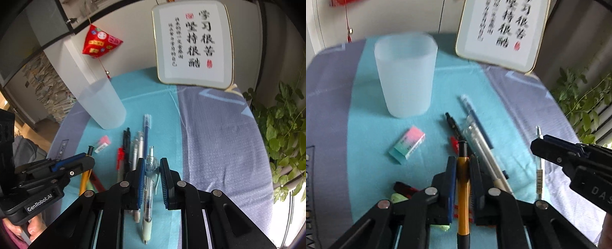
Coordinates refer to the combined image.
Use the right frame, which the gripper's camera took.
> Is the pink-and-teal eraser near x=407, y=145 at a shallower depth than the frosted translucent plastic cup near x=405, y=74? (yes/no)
no
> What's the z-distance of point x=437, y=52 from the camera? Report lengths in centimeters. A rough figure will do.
31
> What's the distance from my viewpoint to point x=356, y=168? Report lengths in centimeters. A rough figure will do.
15
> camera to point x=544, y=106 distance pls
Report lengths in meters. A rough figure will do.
0.28
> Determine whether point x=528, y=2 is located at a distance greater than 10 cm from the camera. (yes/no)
yes
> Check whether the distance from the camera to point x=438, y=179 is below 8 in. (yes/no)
yes
